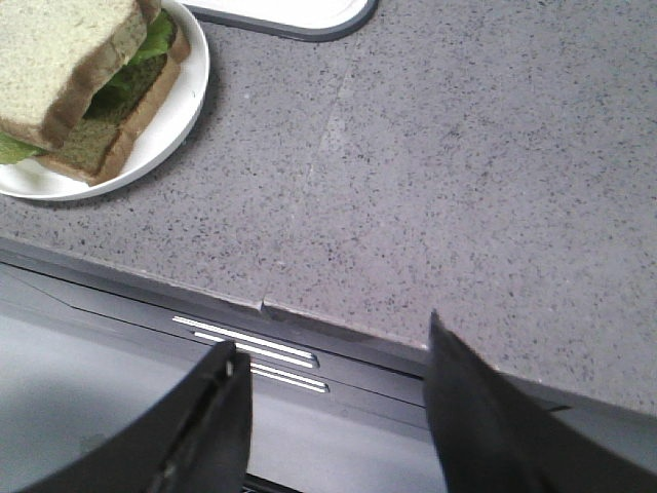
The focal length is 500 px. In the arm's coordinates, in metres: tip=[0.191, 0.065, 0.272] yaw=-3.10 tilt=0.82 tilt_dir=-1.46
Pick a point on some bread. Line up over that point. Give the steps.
Bread: pixel (94, 153)
Going straight down, the gripper lands at: (374, 473)
Error right in the image ≈ -0.156 m
Error up in the image ≈ 0.163 m
Image right, in the arm's axes = (cos(yaw), sin(yaw)) = (cos(-3.10), sin(-3.10)) = (-0.999, -0.042)
Image up, in the arm's axes = (-sin(yaw), cos(yaw)) = (0.042, -0.999)
Move = error right × image right + error up × image up = -0.156 × (-0.999, -0.042) + 0.163 × (0.042, -0.999) = (0.163, -0.156) m
Goal = tip + move = (0.191, 0.065) + (0.163, -0.156) = (0.354, -0.091) m
Distance to move = √(0.163² + (-0.156)²) = 0.226 m
Already lined up (within 0.02 m)? 0.226 ≥ 0.02, so no
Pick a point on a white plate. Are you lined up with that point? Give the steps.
White plate: pixel (26, 180)
Going straight down, the gripper lands at: (374, 473)
Error right in the image ≈ -0.210 m
Error up in the image ≈ 0.157 m
Image right, in the arm's axes = (cos(yaw), sin(yaw)) = (cos(-3.10), sin(-3.10)) = (-0.999, -0.042)
Image up, in the arm's axes = (-sin(yaw), cos(yaw)) = (0.042, -0.999)
Move = error right × image right + error up × image up = -0.210 × (-0.999, -0.042) + 0.157 × (0.042, -0.999) = (0.216, -0.148) m
Goal = tip + move = (0.191, 0.065) + (0.216, -0.148) = (0.407, -0.083) m
Distance to move = √(0.216² + (-0.148)²) = 0.262 m
Lined up (within 0.02 m)? 0.262 ≥ 0.02, so no
